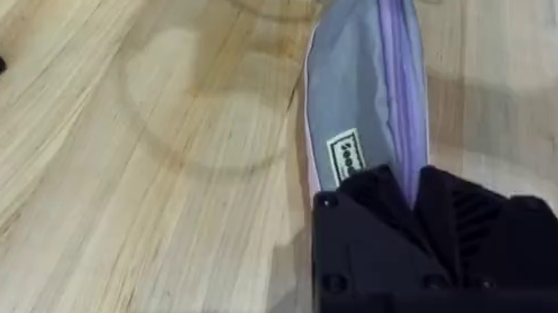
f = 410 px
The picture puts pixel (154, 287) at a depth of 0.24 metres.
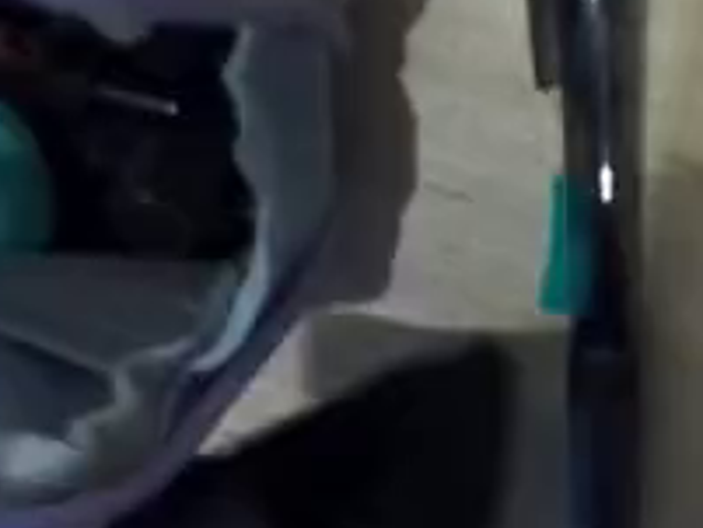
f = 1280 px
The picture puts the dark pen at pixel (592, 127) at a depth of 0.19 metres.
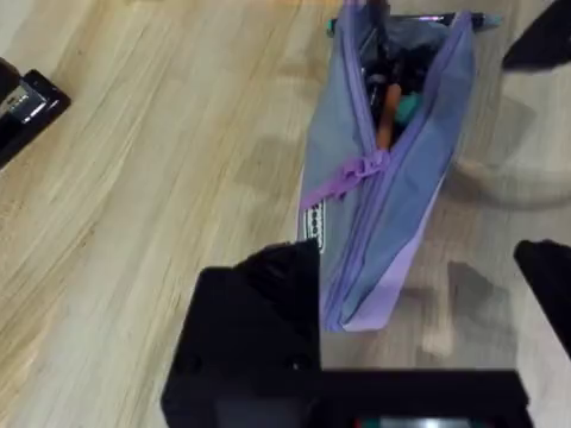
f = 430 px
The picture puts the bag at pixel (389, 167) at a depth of 0.23 metres.
